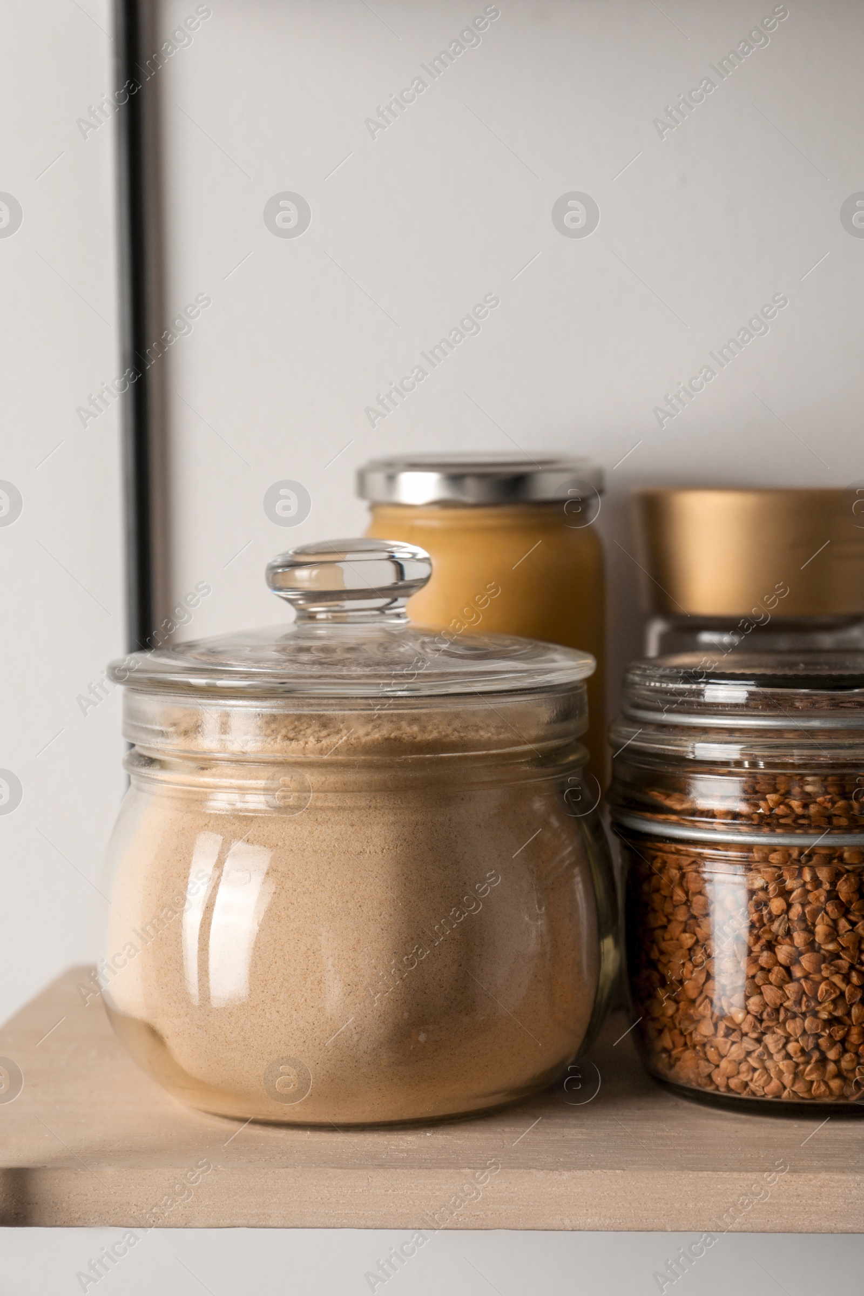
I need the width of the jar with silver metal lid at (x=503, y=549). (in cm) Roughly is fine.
8 cm
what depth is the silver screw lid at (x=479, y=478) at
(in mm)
528 mm
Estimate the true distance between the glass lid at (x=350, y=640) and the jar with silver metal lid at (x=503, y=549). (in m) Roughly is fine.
0.08 m
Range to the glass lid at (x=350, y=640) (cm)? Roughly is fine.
47 cm
